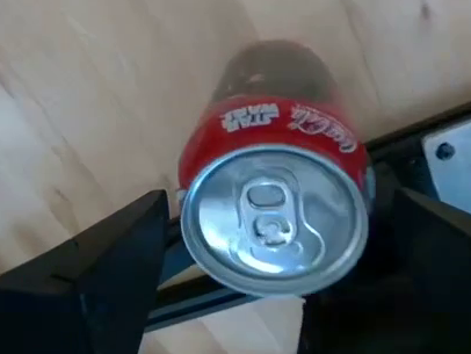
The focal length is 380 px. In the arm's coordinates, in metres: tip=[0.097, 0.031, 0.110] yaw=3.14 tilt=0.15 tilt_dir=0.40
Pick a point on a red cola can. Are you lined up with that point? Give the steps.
Red cola can: pixel (274, 214)
Spot straight below the gripper: (281, 213)
Offset right in the picture ~ -0.002 m
Offset up in the picture ~ 0.001 m
Picture right, in the arm's axes = (cos(yaw), sin(yaw)) = (cos(3.14), sin(3.14)) = (-1.000, 0.002)
Picture up, in the arm's axes = (-sin(yaw), cos(yaw)) = (-0.002, -1.000)
Move = offset right * picture right + offset up * picture up = -0.002 * (-1.000, 0.002) + 0.001 * (-0.002, -1.000) = (0.002, -0.001) m
Goal = tip + move = (0.097, 0.031) + (0.002, -0.001) = (0.099, 0.030) m
Length of the move = sqrt(0.002**2 + (-0.001)**2) = 0.002 m
Lined up (within 0.02 m)? 0.002 < 0.02, so yes
